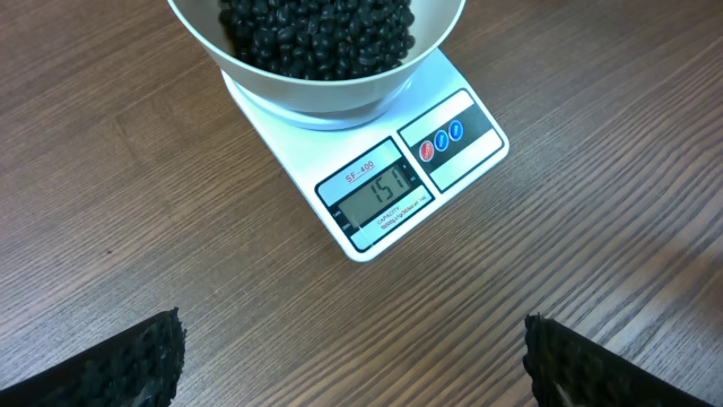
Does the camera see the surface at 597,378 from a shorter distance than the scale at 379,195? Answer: Yes.
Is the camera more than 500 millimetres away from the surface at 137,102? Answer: No.
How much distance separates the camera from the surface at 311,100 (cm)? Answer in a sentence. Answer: The camera sees the surface at 311,100 at a depth of 18.4 centimetres.
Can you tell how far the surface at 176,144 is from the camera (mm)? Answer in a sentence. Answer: The surface at 176,144 appears at a camera distance of 264 millimetres.
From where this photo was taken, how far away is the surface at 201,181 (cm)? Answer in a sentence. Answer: From the viewpoint of this photo, the surface at 201,181 is 25.9 centimetres away.
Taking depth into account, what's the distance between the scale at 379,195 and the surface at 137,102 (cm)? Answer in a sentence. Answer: The direct distance between the scale at 379,195 and the surface at 137,102 works out to 19.1 centimetres.
